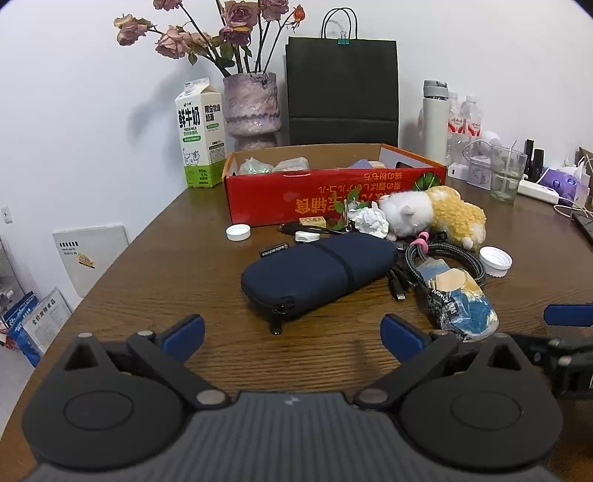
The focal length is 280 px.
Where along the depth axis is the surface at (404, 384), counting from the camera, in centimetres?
about 6.3 centimetres
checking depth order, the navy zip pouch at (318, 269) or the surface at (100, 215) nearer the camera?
the navy zip pouch at (318, 269)
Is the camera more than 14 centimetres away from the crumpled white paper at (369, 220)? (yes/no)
yes
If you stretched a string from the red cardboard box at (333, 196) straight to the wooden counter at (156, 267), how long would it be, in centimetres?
about 23.7 centimetres
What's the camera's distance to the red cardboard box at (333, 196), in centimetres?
about 35.7 centimetres
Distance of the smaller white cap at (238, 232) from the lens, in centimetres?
about 33.1 centimetres
